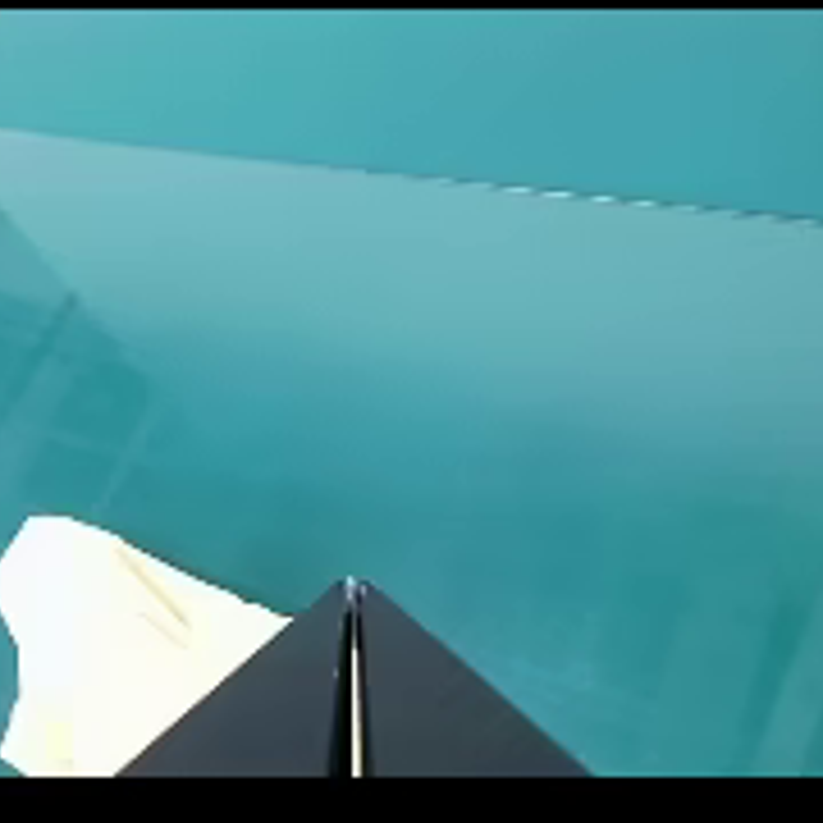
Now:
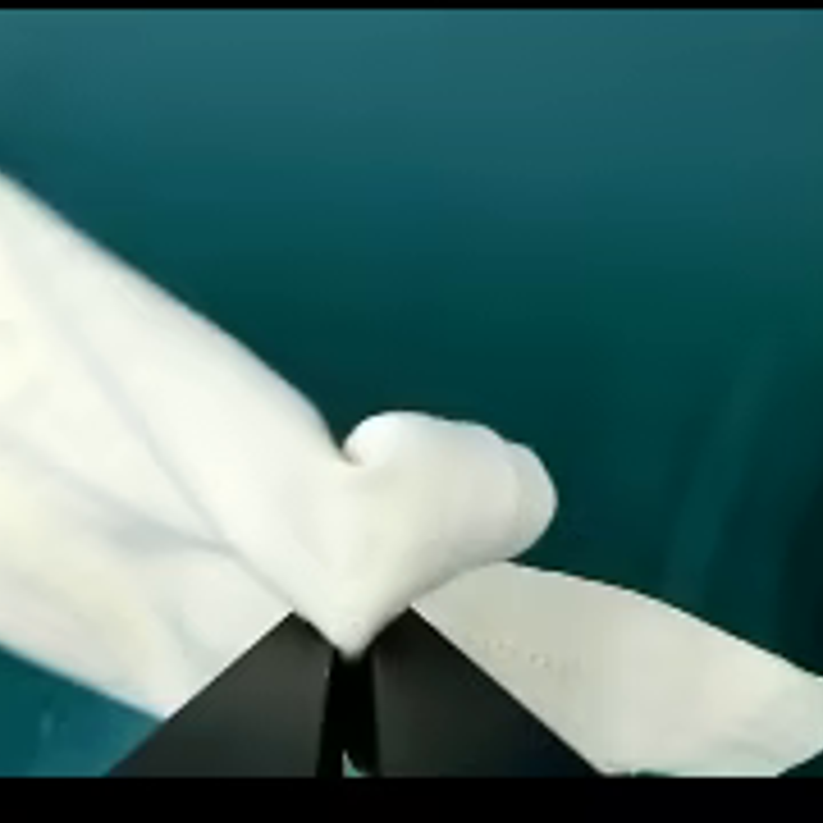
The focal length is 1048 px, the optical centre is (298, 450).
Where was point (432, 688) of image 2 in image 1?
on the gripper
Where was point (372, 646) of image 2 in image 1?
on the gripper
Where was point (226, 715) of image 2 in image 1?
on the gripper
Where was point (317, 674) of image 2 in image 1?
on the gripper
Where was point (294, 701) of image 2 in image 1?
on the gripper
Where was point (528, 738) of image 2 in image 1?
on the gripper
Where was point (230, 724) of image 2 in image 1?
on the gripper
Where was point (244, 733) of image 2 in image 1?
on the gripper
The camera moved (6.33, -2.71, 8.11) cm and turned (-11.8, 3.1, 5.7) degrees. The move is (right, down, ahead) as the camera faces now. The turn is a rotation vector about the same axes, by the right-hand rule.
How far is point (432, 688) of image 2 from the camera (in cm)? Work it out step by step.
Same point in image 1: it moves with the camera, so can't triangulate
Estimated depth ≈ 12.4 cm
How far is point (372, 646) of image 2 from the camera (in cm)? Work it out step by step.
Same point in image 1: it moves with the camera, so can't triangulate
Estimated depth ≈ 14.0 cm
